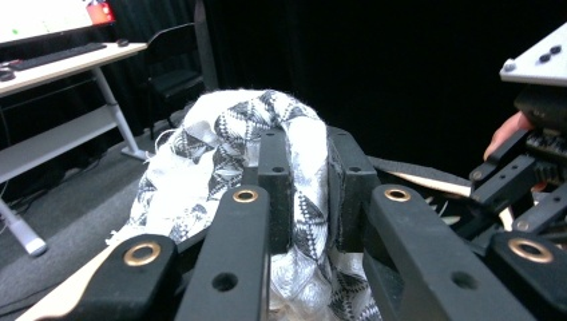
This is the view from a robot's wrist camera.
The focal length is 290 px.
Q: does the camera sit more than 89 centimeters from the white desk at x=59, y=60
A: Yes
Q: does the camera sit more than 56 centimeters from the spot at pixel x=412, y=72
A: Yes
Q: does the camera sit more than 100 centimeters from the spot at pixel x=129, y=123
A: Yes
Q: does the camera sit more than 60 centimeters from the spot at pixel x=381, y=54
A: Yes
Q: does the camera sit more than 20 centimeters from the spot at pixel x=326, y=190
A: No
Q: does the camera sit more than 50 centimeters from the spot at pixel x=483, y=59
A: Yes
